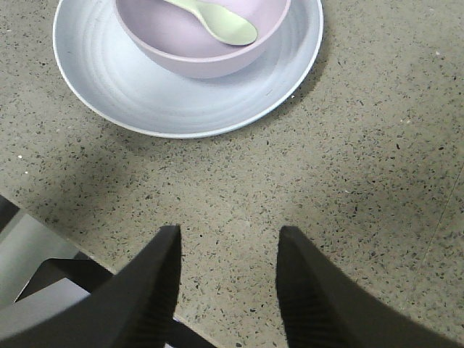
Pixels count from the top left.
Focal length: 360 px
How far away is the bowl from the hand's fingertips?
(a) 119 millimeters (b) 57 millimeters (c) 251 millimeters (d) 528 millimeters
(c) 251 millimeters
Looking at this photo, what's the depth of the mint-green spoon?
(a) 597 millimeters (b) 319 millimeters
(b) 319 millimeters
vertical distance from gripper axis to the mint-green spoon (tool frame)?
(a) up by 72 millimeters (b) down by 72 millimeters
(a) up by 72 millimeters
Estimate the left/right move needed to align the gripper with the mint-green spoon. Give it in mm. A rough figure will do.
left by 4 millimeters
